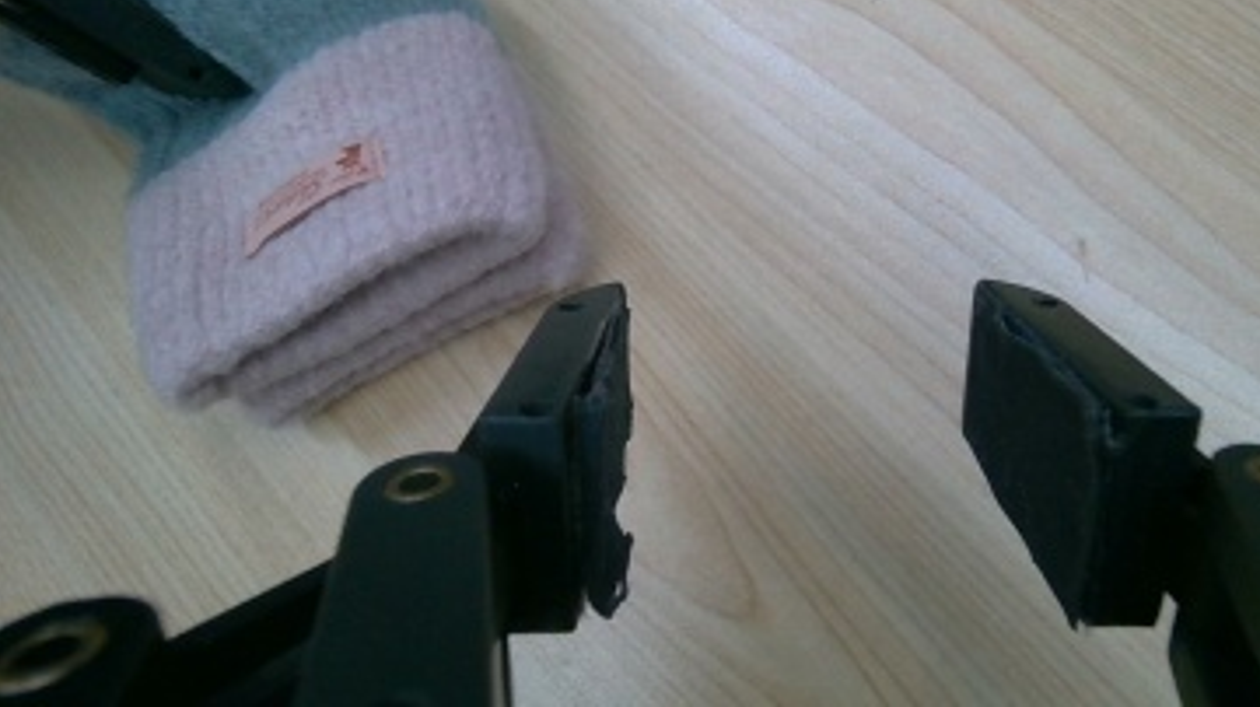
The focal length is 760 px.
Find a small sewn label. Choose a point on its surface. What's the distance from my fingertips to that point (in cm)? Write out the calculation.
Where the fingertips would meet: pixel (793, 331), depth ~ 11.2 cm
Small sewn label: pixel (351, 169), depth ~ 14.8 cm
Forward = object depth - fingertip depth = 14.8 - 11.2 = 3.6 cm
Right of the fingertips ~ -8.3 cm
Down from the fingertips ~ -2.9 cm
Distance = sqrt(forward**2 + right**2 + down**2) = sqrt(3.6**2 + (-8.3)**2 + (-2.9)**2) = 9.5 cm
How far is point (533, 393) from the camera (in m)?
0.074
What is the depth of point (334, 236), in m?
0.143
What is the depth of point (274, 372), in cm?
14.6
